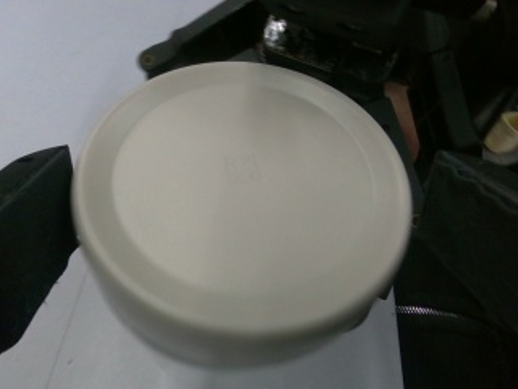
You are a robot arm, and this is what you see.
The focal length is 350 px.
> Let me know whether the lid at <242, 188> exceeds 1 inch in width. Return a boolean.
true
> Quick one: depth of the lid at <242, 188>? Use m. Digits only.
0.078
